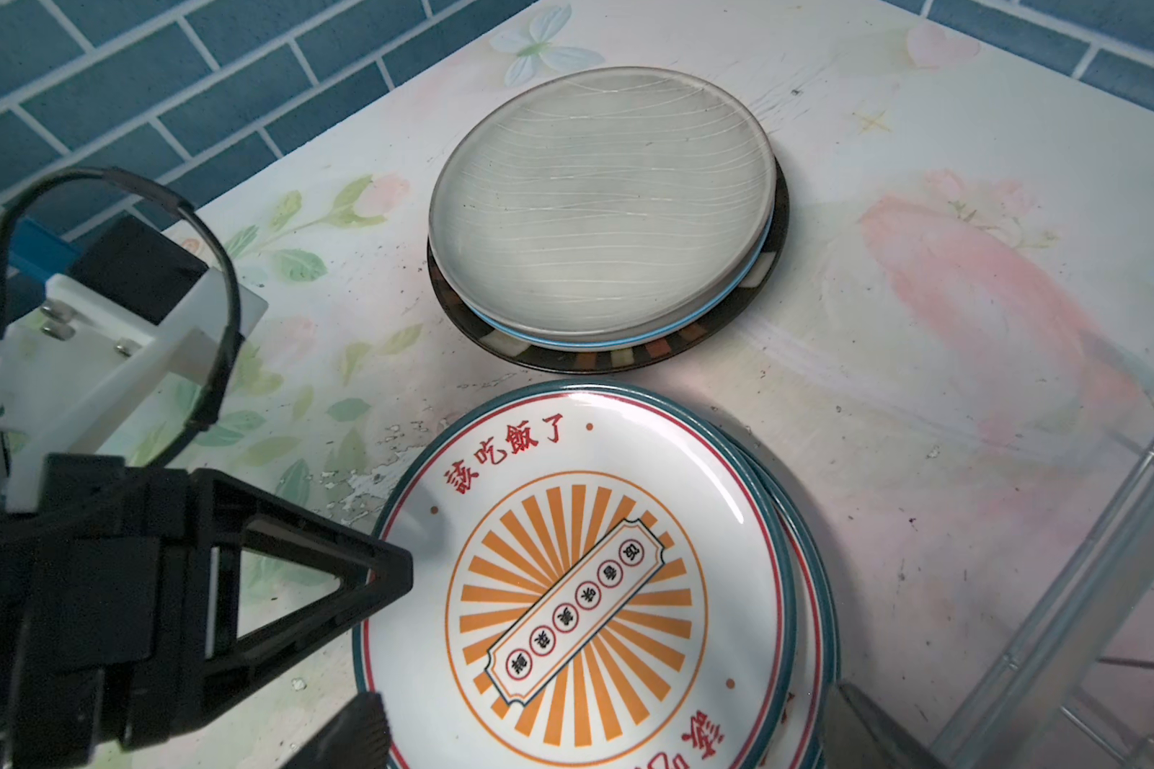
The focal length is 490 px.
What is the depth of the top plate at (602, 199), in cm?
28.2
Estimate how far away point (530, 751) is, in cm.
19.1
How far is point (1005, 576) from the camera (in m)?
0.217
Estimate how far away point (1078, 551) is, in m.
0.217
